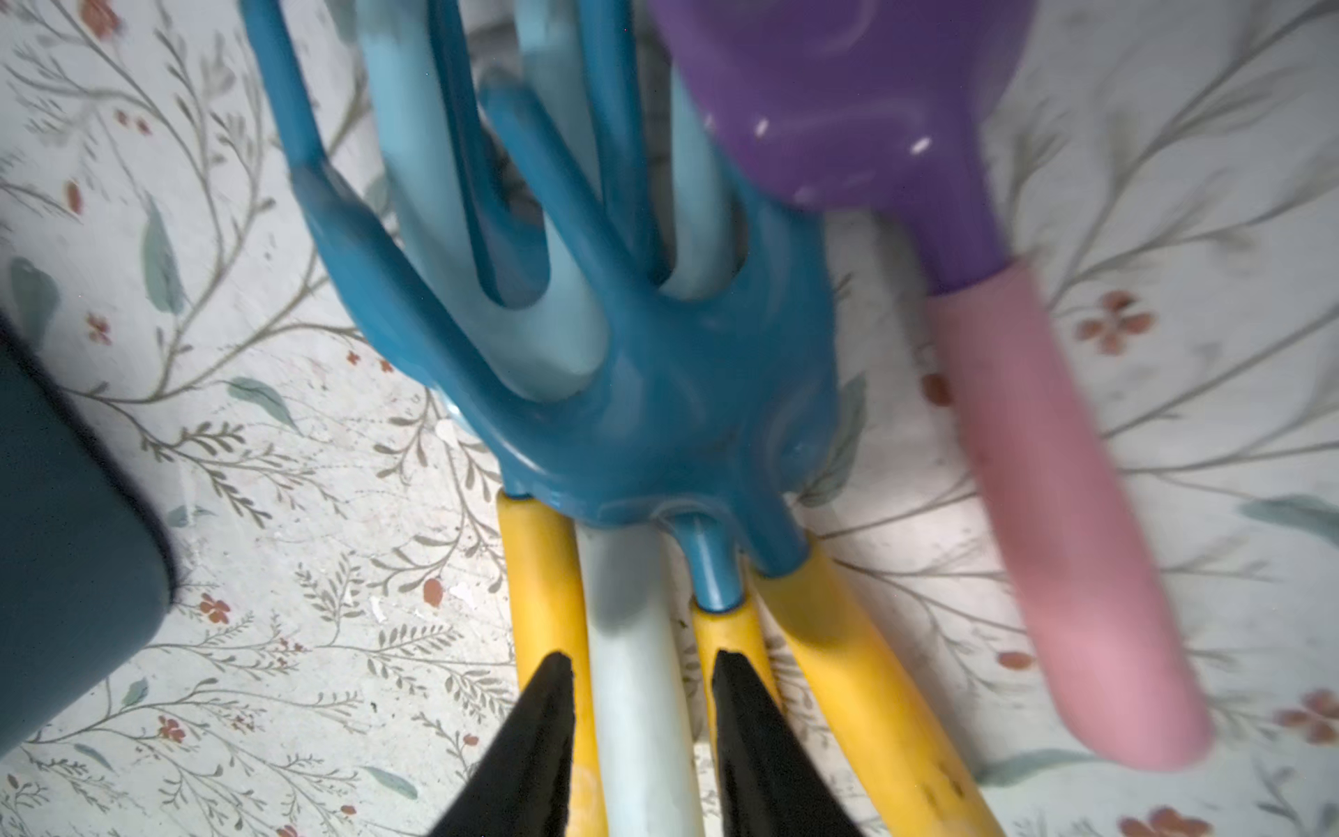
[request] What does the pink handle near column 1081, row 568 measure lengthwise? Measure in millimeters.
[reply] I'd put the pink handle near column 1081, row 568 at 109mm.
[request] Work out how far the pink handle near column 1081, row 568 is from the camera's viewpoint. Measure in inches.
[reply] Close to 3.8in.
